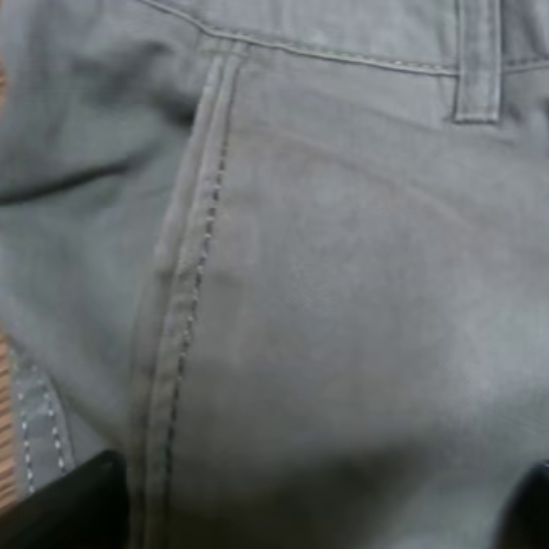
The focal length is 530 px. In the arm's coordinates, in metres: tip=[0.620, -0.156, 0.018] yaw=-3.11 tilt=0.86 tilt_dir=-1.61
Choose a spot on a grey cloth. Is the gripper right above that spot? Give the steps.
Grey cloth: at (405, 246)
Spot straight below the gripper: (330, 481)
Error right in the image ~ 0.016 m
Error up in the image ~ 0.049 m
Image right, in the arm's axes = (cos(yaw), sin(yaw)) = (cos(-3.11), sin(-3.11)) = (-1.000, -0.032)
Image up, in the arm's axes = (-sin(yaw), cos(yaw)) = (0.032, -1.000)
Move = error right * image right + error up * image up = 0.016 * (-1.000, -0.032) + 0.049 * (0.032, -1.000) = (-0.014, -0.050) m
Target = tip + move = (0.620, -0.156) + (-0.014, -0.050) = (0.606, -0.206) m
Distance to move = sqrt((-0.014)**2 + (-0.050)**2) = 0.052 m
Lined up (within 0.02 m)? 0.052 >= 0.02, so no
